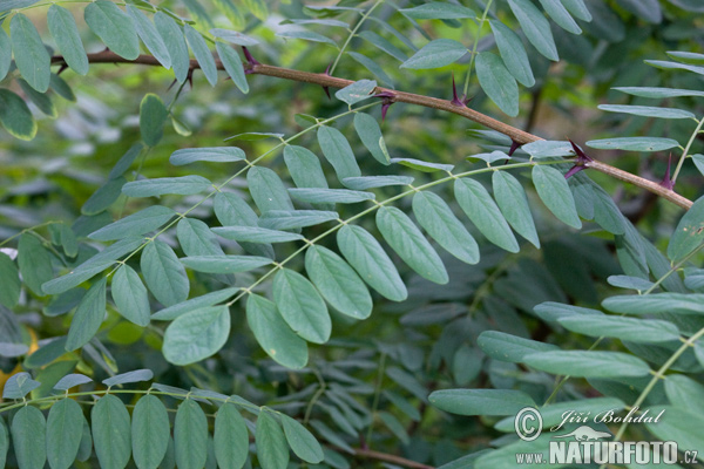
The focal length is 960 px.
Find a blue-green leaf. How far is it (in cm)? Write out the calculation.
Location: (648, 111)
Endpoints: (598, 107), (695, 116)
Size in the image = √((695 - 598)² + (116 - 107)²) = 97 px
Physical size ≈ 3.8 cm
Depth = focal length × physical size / size in the image = 960 × 3.8 / 97 = 37.6 cm
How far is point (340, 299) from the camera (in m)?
0.326
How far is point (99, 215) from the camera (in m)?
0.460
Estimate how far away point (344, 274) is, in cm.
33.2
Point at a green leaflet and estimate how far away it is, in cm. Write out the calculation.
Location: (588, 364)
Endpoints: (523, 360), (649, 367)
Size in the image = √((649 - 523)² + (367 - 360)²) = 126 px
Physical size ≈ 3.9 cm
Depth = focal length × physical size / size in the image = 960 × 3.9 / 126 = 29.7 cm
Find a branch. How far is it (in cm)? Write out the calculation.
Location: (404, 97)
Endpoints: (56, 55), (690, 201)
Size in the image = √((690 - 56)² + (201 - 55)²) = 651 px
Physical size ≈ 26.7 cm
Depth = focal length × physical size / size in the image = 960 × 26.7 / 651 = 39.4 cm
